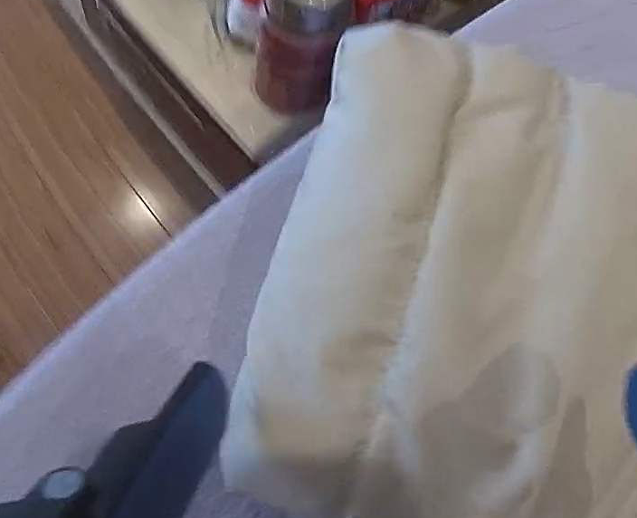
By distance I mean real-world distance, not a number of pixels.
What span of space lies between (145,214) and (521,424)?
31.57 inches

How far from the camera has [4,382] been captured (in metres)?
0.766

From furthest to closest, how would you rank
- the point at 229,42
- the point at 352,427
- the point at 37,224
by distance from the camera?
the point at 37,224, the point at 229,42, the point at 352,427

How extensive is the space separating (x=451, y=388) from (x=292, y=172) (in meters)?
0.086

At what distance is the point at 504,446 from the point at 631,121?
0.408 ft

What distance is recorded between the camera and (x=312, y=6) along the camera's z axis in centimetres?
50.2

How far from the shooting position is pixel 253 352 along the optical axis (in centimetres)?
14.2

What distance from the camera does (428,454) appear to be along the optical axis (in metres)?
0.134

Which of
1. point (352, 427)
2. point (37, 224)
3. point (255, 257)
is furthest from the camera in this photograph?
point (37, 224)

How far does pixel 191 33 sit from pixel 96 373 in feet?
1.764

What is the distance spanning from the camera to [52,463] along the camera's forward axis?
0.148 m

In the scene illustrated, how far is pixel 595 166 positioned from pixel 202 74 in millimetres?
519

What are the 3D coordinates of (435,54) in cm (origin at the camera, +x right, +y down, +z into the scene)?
(3.4, -6.1, 15.7)

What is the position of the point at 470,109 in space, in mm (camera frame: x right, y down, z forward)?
(44, -44, 156)

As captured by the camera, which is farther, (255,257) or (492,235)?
(255,257)

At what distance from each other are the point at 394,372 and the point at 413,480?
1.15 inches

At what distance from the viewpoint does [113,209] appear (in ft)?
2.803

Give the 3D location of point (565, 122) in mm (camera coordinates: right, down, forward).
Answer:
(81, -45, 167)

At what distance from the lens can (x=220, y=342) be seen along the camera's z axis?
164mm

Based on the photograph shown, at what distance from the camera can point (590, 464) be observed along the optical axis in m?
0.142

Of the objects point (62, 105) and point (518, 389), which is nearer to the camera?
point (518, 389)

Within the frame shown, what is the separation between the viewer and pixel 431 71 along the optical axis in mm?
154

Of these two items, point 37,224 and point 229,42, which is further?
point 37,224
